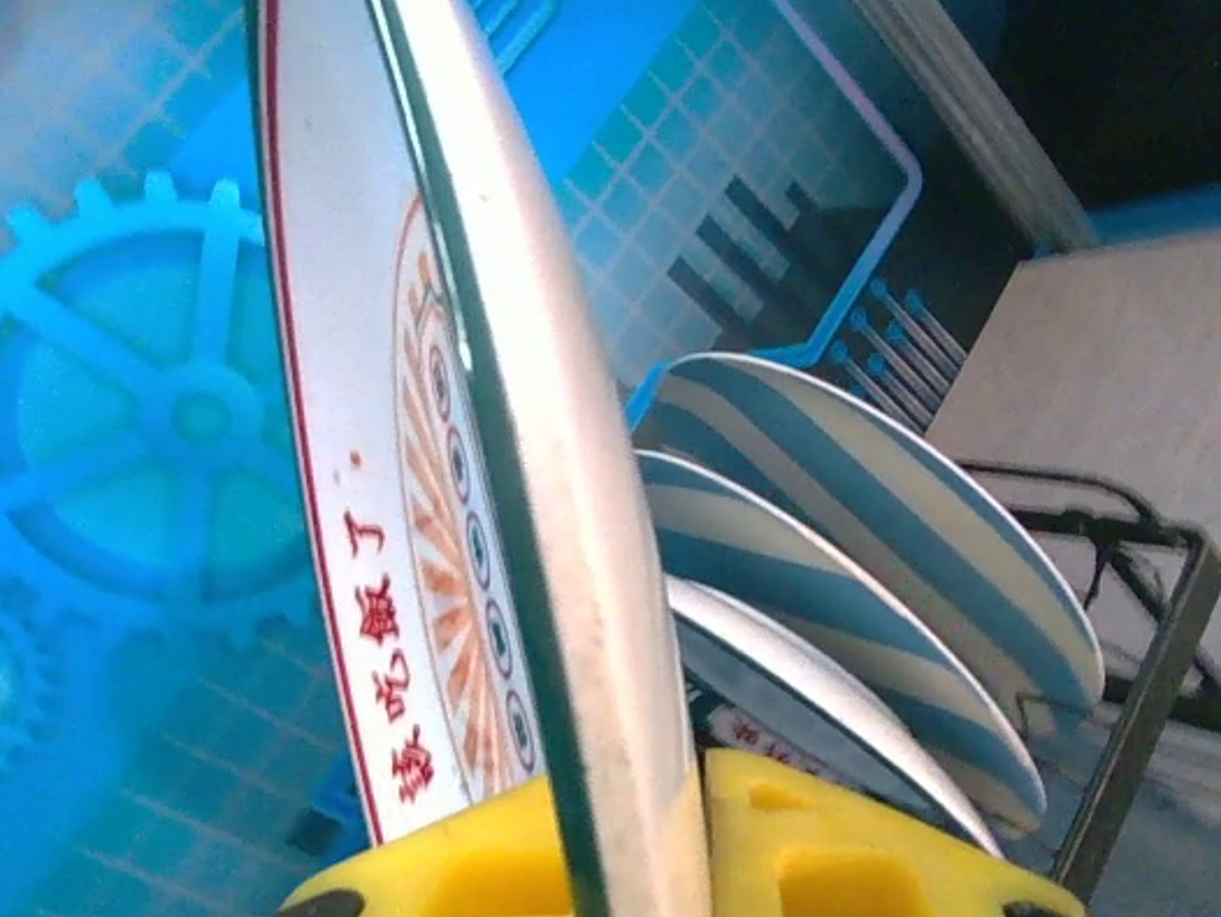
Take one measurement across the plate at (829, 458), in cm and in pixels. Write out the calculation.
Real span ≈ 17.7 cm
Edge pixels: (683, 358), (1101, 683)
Apparent span = sqrt((1101 - 683)^2 + (683 - 358)^2) = 529 px
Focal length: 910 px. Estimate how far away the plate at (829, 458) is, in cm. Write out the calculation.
Distance from the camera = focal length * real span / apparent span = 910 * 17.7 / 529 = 30.4 cm
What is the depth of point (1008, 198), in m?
0.874
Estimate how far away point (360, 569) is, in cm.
21.0
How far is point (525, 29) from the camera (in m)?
0.629
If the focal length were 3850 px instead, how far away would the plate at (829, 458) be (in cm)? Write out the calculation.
Distance from the camera = focal length * real span / apparent span = 3850 * 17.7 / 529 = 128.8 cm
